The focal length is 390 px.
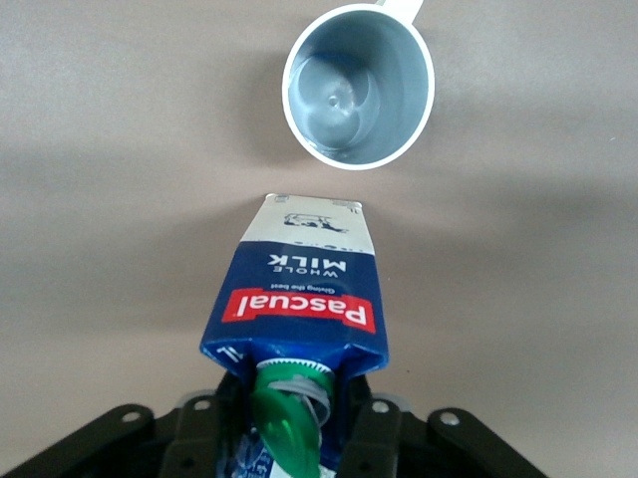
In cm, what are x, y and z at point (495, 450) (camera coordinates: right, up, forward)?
(4.4, -5.3, 9.7)

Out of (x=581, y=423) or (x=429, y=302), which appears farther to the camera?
(x=581, y=423)

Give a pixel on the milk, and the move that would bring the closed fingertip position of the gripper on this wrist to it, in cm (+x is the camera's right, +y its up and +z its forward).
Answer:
(299,298), offset (0.2, 4.1, -1.7)

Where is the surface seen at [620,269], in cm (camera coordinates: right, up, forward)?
(28.2, -2.5, 36.2)

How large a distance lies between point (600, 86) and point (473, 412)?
318mm

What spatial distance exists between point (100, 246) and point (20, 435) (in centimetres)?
19.5

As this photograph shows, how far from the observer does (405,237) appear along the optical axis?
32.8 cm

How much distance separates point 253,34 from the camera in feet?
0.902

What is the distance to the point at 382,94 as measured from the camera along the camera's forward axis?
10.88 inches

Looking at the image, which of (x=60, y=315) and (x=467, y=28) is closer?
(x=467, y=28)

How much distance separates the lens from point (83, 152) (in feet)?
0.929

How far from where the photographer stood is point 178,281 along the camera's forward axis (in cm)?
31.8

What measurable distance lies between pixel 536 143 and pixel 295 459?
31.1cm

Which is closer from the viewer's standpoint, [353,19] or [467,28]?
[353,19]

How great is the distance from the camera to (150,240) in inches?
12.05

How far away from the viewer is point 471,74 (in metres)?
0.298

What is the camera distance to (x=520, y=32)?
29.4cm

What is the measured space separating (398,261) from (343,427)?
0.217 meters
